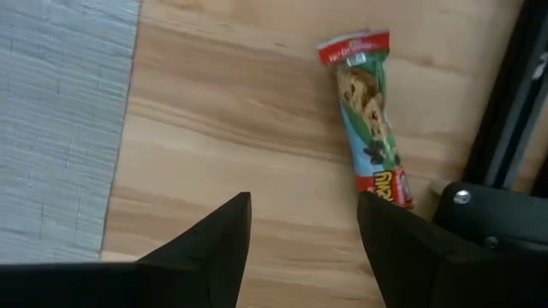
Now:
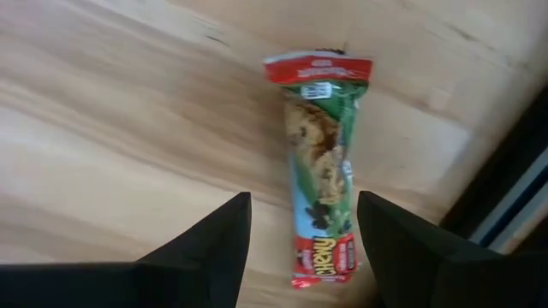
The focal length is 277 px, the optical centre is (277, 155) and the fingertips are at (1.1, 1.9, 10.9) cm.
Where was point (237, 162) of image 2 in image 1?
[304, 130]
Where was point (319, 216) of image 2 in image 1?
[375, 153]
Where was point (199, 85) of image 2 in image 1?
[273, 79]
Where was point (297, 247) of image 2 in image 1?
[361, 189]
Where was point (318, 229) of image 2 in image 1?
[376, 165]
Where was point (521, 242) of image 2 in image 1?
[539, 160]
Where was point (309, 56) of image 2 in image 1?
[345, 39]
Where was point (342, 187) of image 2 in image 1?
[387, 128]
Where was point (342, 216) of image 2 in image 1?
[392, 151]
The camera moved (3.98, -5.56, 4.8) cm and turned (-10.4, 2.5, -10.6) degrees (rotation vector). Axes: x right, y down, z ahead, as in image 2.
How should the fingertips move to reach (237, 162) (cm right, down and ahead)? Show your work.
In image 1: (304, 130)
Lens distortion: small
With the camera's turn undone = (304, 130) rotated by (10.4, -2.5, 10.6) degrees = (302, 83)
Disparity in y = 83 − 162 = -79 px
Pixels from centre = 83 − 155 = -72 px
Depth = (focal length × move down − pixels from centre × move ahead) / disparity = (277 × (-5.56) − (-72) × 4.8) / (-79) = (-1540.12 − (-345.6)) / (-79) = -1194.52 / (-79) = 15.1 cm
Right of the camera = (x − centre x) × depth / focal length = (237 − 277) × 15.1 / 277 = -2.2 cm
Down from the camera = (y − centre y) × depth / focal length = (162 − 155) × 15.1 / 277 = 0.4 cm
Offset = (right, down, depth) − fingertips = (-2.2, 0.4, 15.1) − (1.1, 1.9, 10.9) = (-3.3, -1.5, 4.2) cm
If I closed now, would that point be between the fingertips? no
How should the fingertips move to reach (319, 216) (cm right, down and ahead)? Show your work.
In image 1: (375, 153)
Lens distortion: small
With the camera's turn undone = (375, 153) rotated by (10.4, -2.5, 10.6) degrees = (366, 120)
Disparity in y = 120 − 216 = -96 px
Pixels from centre = 120 − 155 = -35 px
Depth = (focal length × move down − pixels from centre × move ahead) / disparity = (277 × (-5.56) − (-35) × 4.8) / (-96) = (-1540.12 − (-168)) / (-96) = -1372.12 / (-96) = 14.3 cm
Right of the camera = (x − centre x) × depth / focal length = (319 − 277) × 14.3 / 277 = 2.2 cm
Down from the camera = (y − centre y) × depth / focal length = (216 − 155) × 14.3 / 277 = 3.1 cm
Offset = (right, down, depth) − fingertips = (2.2, 3.1, 14.3) − (1.1, 1.9, 10.9) = (1.1, 1.2, 3.4) cm
If I closed now, would that point be between the fingertips? no
